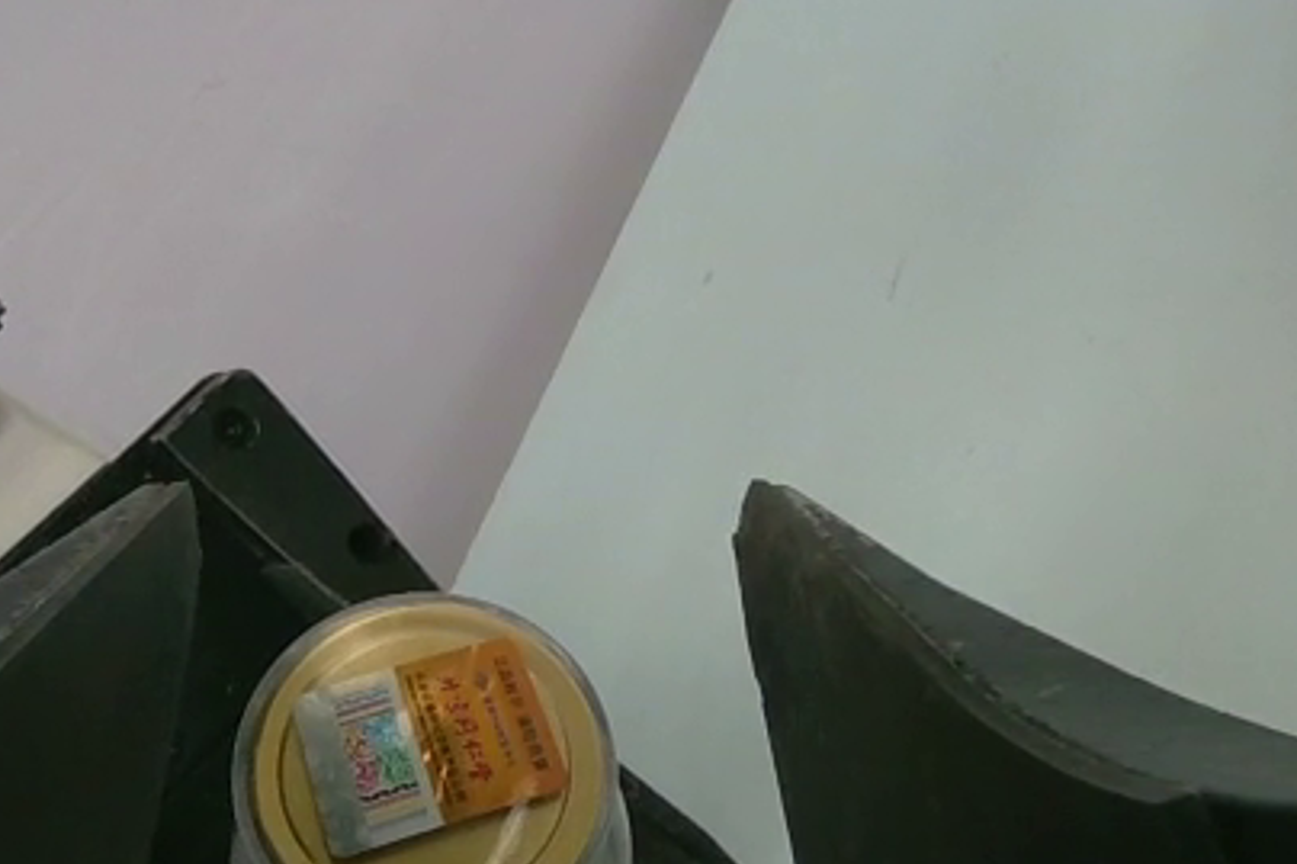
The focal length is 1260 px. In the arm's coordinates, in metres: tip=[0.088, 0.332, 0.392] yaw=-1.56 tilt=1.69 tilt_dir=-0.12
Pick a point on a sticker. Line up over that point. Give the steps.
Sticker: at (422, 749)
Going straight down, the gripper lands: below the image
Offset right in the image: about -0.006 m
Offset up in the image: about -0.028 m (measured parallel to the ground, though from here the point appears above the landing spot)
Image right, in the arm's axes = (cos(yaw), sin(yaw)) = (cos(-1.56), sin(-1.56)) = (0.011, -1.000)
Image up, in the arm's axes = (-sin(yaw), cos(yaw)) = (1.000, 0.011)
Move = offset right * image right + offset up * image up = -0.006 * (0.011, -1.000) + (-0.028) * (1.000, 0.011) = (-0.028, 0.006) m
Target = tip + move = (0.088, 0.332) + (-0.028, 0.006) = (0.060, 0.338) m
Distance to move = sqrt((-0.028)^2 + 0.006^2) = 0.029 m
Lined up before the move (within 0.02 m)? 0.029 >= 0.02, so no
